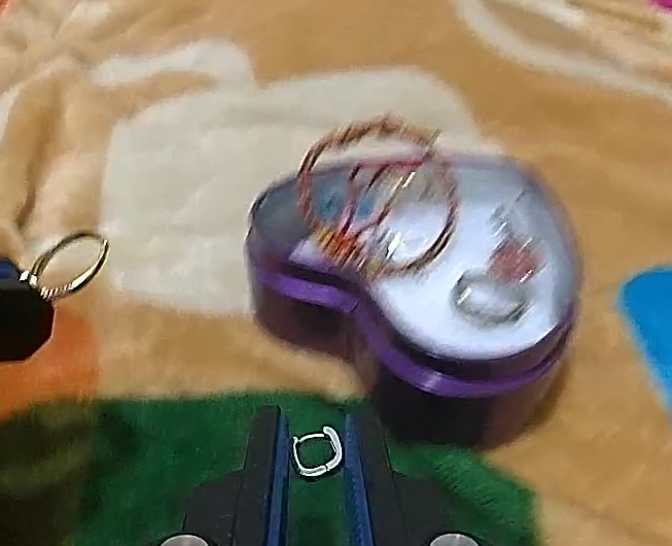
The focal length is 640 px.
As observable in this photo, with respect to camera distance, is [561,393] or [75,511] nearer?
[75,511]

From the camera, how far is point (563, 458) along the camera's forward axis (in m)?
0.159

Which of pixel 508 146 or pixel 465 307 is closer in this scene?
pixel 465 307

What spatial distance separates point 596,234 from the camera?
0.225 meters

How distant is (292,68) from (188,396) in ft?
0.572

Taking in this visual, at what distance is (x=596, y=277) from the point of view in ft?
0.693

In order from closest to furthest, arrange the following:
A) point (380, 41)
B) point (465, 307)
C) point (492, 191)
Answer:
point (465, 307) → point (492, 191) → point (380, 41)

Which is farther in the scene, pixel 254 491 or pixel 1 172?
pixel 1 172

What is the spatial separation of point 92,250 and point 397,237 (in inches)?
4.38

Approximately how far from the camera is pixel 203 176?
0.254 meters

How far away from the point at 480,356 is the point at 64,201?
181 mm

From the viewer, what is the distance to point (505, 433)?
16.0cm

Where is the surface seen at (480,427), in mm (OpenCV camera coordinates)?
(37, 39, 155)

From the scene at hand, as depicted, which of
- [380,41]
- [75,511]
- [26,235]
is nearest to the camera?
[75,511]

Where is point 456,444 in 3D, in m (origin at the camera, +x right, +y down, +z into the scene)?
(0.032, 0.044, 0.159)

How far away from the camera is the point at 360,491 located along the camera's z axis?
0.095 meters

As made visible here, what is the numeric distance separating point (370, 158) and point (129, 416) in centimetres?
11.5

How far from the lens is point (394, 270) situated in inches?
7.52

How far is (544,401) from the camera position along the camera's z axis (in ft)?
0.573

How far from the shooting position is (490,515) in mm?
145

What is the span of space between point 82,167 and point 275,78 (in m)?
0.098

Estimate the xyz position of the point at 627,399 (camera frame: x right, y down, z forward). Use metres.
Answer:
(0.087, 0.037, 0.174)

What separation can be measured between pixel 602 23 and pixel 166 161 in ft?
1.417
